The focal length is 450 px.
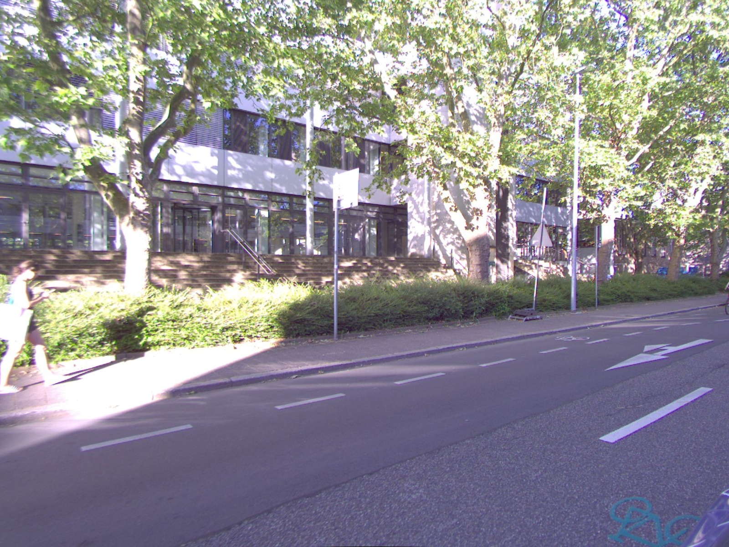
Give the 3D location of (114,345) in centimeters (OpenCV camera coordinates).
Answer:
(-411, 114, 754)

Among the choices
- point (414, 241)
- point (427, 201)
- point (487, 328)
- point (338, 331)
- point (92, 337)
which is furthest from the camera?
point (414, 241)

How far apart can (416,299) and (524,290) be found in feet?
16.8

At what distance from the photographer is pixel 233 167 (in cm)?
2190

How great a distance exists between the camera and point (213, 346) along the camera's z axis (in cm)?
841

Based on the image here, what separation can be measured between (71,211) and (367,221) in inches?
625

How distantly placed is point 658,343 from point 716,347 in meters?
0.97

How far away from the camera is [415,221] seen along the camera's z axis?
2636cm

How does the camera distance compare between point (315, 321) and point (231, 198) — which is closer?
point (315, 321)

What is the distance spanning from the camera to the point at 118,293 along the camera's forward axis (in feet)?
26.5

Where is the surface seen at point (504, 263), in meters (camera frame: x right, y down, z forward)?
(8.52, -0.57, 27.34)

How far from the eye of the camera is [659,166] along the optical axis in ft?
83.9

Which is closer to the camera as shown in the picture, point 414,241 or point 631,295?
point 631,295

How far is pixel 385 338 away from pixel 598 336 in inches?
207

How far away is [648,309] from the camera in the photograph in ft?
56.2

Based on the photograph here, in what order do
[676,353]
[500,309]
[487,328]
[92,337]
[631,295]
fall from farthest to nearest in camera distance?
[631,295] → [500,309] → [487,328] → [676,353] → [92,337]

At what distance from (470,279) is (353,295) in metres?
3.90

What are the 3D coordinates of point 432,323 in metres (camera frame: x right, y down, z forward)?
(1.80, 1.27, 11.97)

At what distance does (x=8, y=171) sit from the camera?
61.7ft

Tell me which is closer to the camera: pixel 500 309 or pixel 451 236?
pixel 500 309

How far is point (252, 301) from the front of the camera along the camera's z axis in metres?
9.36

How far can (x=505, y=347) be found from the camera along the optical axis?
9.45m

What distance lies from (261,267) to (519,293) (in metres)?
9.19
